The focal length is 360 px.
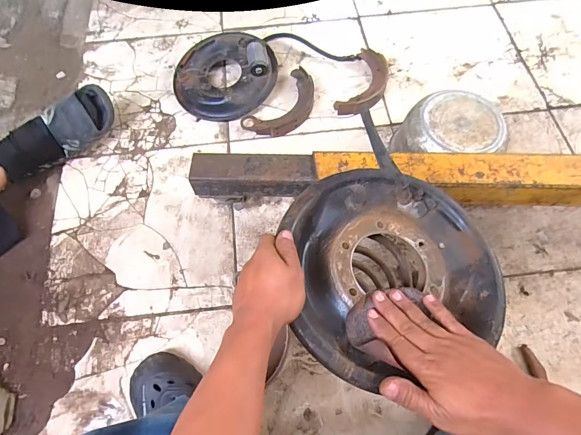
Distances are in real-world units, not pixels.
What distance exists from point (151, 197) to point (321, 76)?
0.54 meters

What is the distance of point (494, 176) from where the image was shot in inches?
25.62

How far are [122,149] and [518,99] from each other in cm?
98.7

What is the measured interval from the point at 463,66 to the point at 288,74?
461 millimetres

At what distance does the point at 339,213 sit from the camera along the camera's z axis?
0.46 metres

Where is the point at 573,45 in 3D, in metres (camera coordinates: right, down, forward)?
(0.753, -0.461, 1.000)

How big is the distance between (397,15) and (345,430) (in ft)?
3.46

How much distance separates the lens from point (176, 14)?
1.06 m

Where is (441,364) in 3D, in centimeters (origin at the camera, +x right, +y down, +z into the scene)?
(14.0, 13.7, 34.6)

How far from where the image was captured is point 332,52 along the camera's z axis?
992mm

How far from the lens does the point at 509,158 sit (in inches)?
26.25

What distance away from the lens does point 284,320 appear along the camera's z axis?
0.35 meters

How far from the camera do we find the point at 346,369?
0.37 meters

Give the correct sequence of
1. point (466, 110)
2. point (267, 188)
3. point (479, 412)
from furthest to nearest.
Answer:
point (466, 110), point (267, 188), point (479, 412)

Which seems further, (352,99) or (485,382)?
(352,99)

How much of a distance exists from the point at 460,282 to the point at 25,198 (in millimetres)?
876

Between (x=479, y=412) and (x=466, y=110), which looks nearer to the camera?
(x=479, y=412)

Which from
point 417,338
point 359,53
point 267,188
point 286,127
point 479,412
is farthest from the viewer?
point 359,53

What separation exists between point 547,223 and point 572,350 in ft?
0.85

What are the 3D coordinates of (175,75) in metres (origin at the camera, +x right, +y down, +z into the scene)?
(-0.300, -0.369, 0.939)

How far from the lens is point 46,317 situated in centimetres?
70.7

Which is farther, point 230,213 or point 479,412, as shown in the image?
point 230,213

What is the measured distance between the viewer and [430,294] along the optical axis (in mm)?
420
